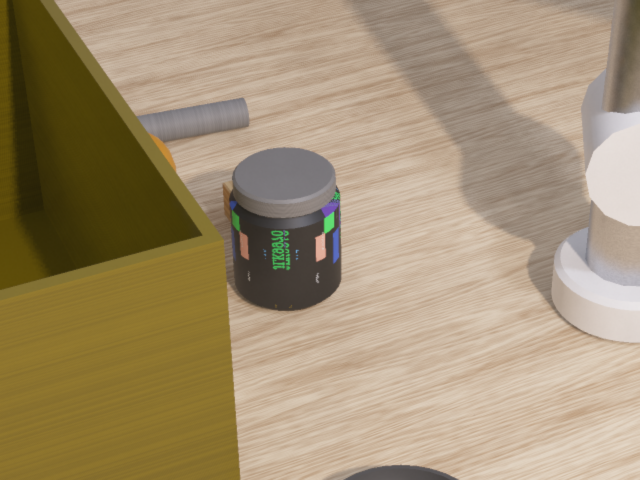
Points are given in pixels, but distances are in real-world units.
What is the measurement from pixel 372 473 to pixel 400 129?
0.436m

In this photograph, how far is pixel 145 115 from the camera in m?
1.229

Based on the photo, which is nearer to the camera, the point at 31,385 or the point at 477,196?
the point at 31,385

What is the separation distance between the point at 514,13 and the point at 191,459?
739 mm

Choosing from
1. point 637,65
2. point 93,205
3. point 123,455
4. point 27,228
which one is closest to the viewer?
point 123,455

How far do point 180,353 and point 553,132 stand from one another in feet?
1.844

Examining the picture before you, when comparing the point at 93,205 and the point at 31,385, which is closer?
the point at 31,385

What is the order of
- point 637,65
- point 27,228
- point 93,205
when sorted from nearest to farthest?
point 637,65 < point 93,205 < point 27,228

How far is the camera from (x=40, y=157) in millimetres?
1115

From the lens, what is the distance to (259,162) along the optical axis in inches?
40.80

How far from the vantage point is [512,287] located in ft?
3.510

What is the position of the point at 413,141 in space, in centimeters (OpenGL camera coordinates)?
(7.7, 8.1, -123.6)

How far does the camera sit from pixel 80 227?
1.040 m

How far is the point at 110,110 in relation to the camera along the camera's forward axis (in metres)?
0.863

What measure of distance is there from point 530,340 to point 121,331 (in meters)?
0.367

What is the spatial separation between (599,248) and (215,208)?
31.0 centimetres

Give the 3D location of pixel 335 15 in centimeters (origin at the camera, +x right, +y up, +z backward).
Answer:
(1.5, 21.3, -142.6)

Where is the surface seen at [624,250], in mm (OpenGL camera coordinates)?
(202, -7, -995)

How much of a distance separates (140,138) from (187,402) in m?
0.148

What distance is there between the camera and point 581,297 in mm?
1009

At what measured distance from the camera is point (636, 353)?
1007 mm

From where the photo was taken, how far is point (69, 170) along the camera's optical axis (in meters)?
1.024

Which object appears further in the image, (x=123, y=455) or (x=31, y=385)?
(x=123, y=455)
